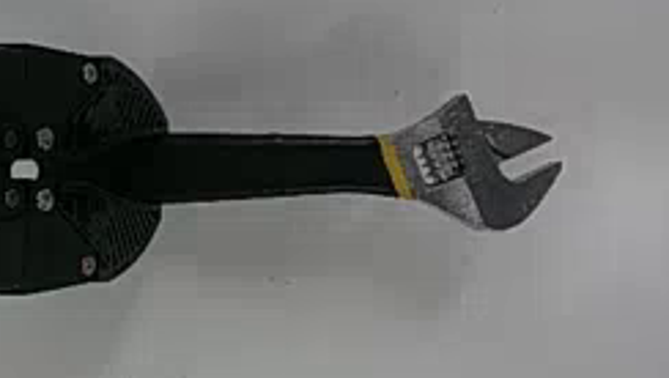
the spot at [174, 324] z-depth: 9 in
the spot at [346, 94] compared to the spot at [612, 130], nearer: the spot at [346, 94]
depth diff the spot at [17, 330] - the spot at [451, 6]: -2 in
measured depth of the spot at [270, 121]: 9 in
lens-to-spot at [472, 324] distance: 11 in
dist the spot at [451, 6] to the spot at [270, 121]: 4 in
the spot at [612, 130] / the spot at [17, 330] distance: 11 in
